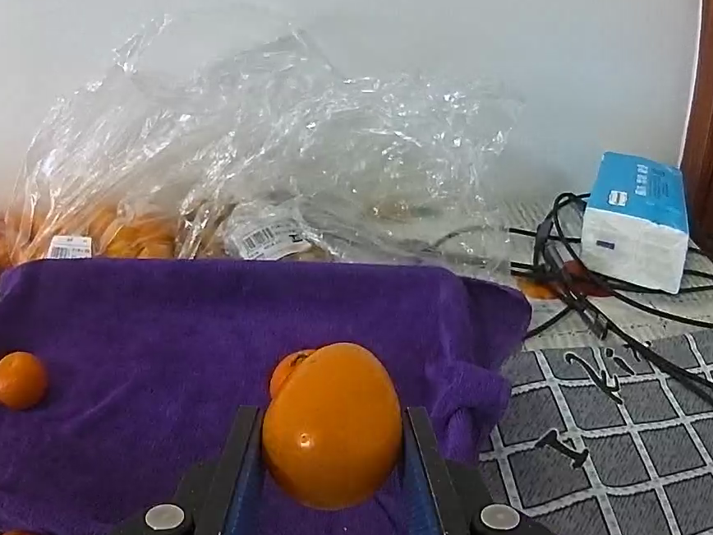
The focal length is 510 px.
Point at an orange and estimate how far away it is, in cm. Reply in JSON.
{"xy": [333, 431], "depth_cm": 10.1}
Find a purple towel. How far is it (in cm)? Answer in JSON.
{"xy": [155, 350], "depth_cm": 32.4}
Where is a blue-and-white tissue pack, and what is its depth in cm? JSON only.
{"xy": [634, 224], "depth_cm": 32.6}
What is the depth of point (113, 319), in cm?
34.9
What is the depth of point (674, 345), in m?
0.292
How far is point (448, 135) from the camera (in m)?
0.335
